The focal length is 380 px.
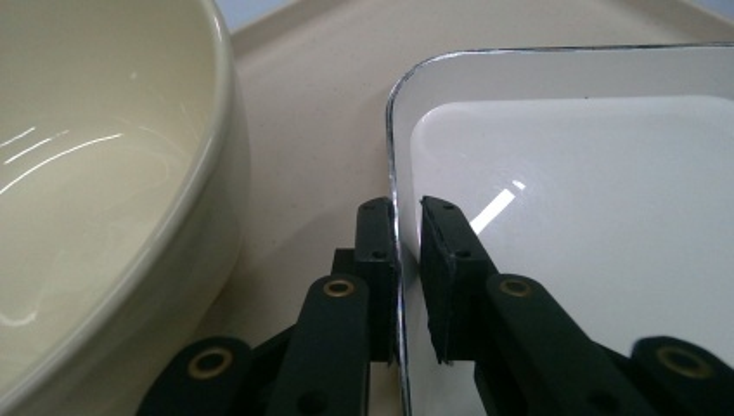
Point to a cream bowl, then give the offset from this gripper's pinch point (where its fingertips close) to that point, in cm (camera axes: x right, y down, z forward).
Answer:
[96,174], offset (-10.6, -1.8, 1.8)

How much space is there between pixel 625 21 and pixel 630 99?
0.193 ft

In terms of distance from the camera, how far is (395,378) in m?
0.087

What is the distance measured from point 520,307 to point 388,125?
6.1 centimetres

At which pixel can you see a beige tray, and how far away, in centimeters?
(312, 130), 13.9 centimeters

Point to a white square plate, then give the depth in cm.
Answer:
(589, 217), 10.5 cm

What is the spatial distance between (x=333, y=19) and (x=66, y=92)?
0.346 ft

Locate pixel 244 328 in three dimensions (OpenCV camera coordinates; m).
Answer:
(-0.034, 0.034, 0.106)

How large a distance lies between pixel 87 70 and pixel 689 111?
0.659ft

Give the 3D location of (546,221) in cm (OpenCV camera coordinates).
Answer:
(5.1, 0.4, 10.5)

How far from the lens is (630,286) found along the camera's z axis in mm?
109

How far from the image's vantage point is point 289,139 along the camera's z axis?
0.451ft

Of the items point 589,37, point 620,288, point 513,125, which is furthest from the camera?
point 589,37

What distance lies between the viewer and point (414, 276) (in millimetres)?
96

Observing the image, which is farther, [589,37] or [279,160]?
[589,37]

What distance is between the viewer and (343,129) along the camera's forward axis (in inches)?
5.49

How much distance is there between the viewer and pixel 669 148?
4.74 inches

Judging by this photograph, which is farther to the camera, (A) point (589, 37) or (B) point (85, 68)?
(A) point (589, 37)

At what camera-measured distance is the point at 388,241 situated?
3.03 inches

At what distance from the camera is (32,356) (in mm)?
103
